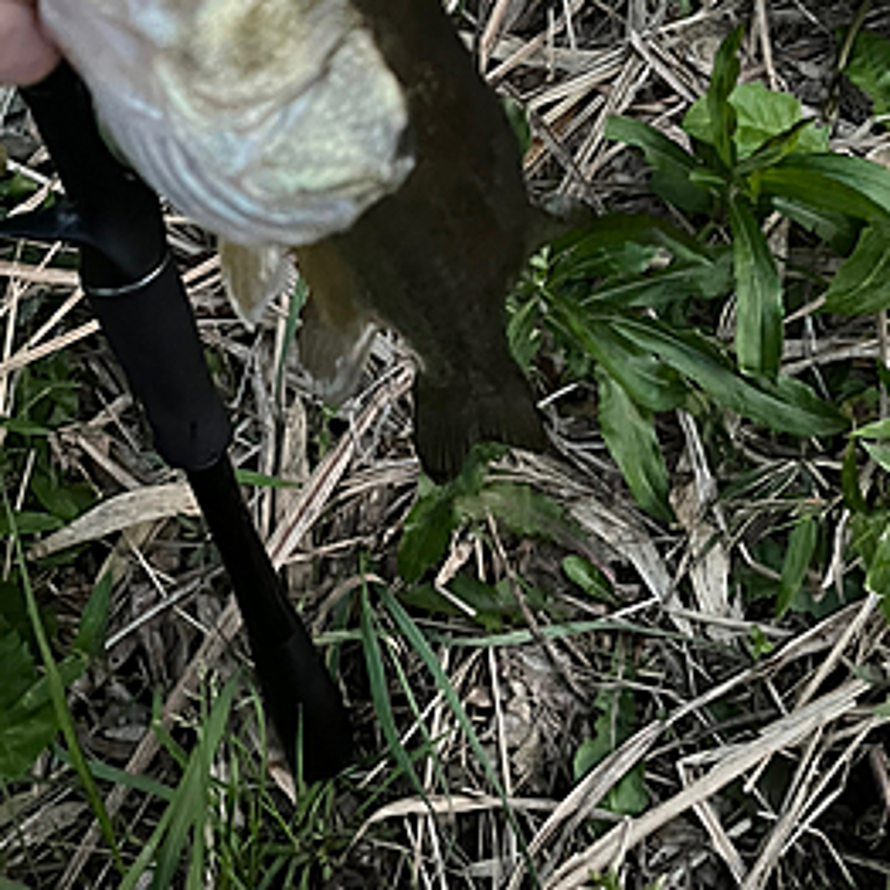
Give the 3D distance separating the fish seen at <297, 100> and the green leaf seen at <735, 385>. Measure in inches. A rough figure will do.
Straight line: 11 in.
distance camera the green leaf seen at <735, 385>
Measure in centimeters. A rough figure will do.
Close to 62 cm.
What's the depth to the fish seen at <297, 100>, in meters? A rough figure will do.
It's 0.40 m away.
